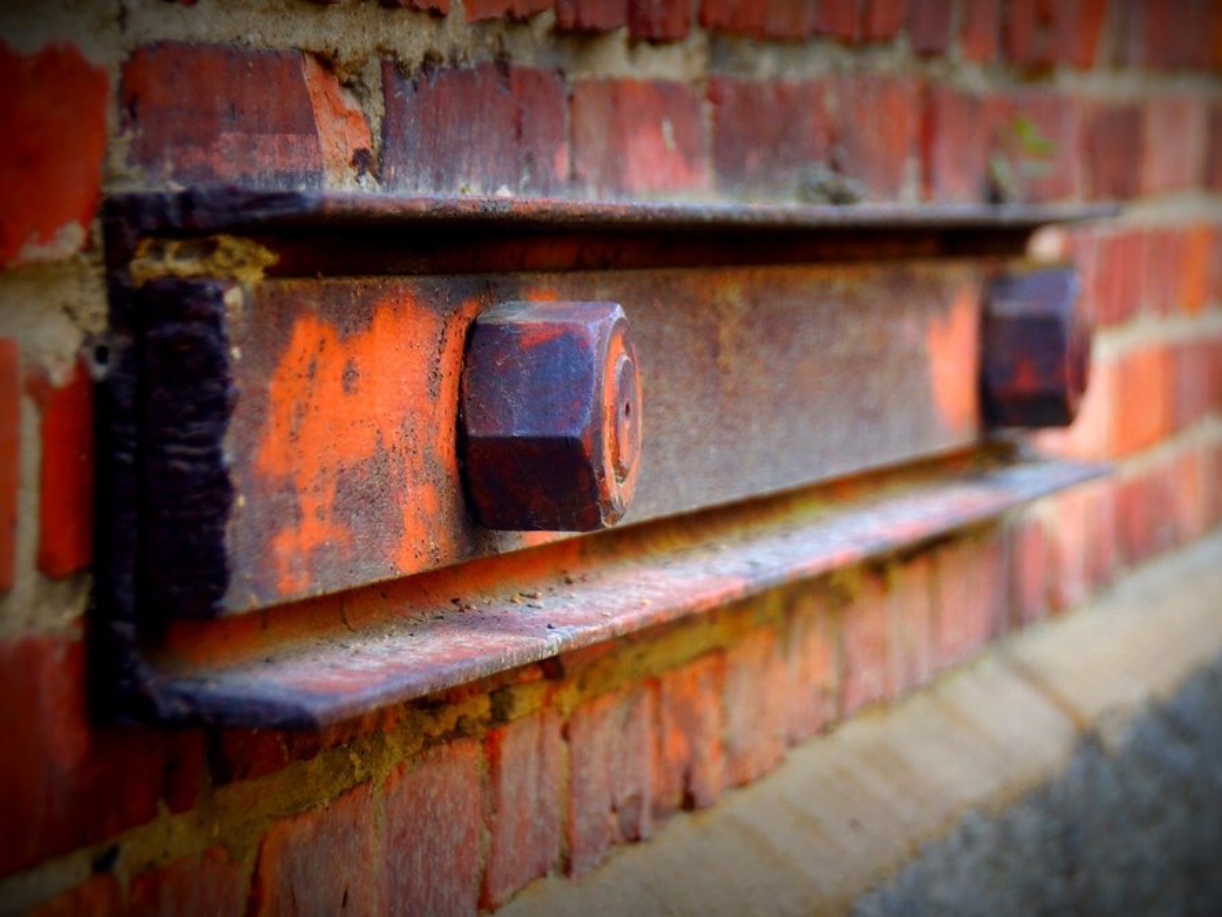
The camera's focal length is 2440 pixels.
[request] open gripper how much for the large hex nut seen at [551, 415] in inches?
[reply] 2.4 in
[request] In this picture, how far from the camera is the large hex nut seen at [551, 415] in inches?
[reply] 33.2 in
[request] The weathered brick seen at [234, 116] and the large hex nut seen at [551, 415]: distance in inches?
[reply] 5.8 in
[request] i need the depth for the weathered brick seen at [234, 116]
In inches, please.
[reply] 31.3 in
